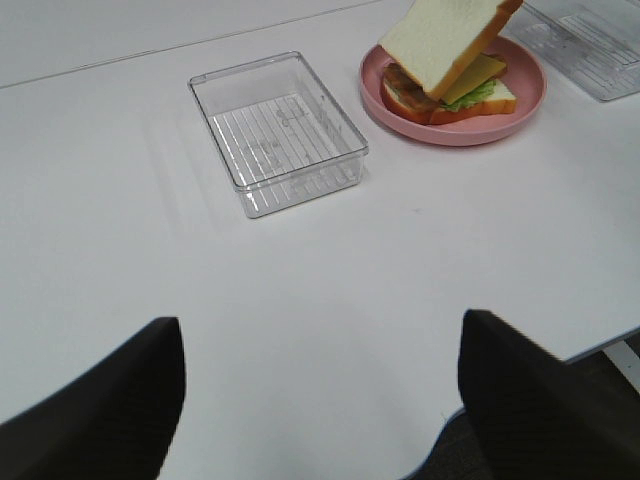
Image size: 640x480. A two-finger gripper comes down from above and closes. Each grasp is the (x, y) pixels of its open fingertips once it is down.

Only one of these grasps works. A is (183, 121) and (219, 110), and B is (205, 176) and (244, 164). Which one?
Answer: B

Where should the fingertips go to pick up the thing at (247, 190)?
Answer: [[310, 126], [355, 117]]

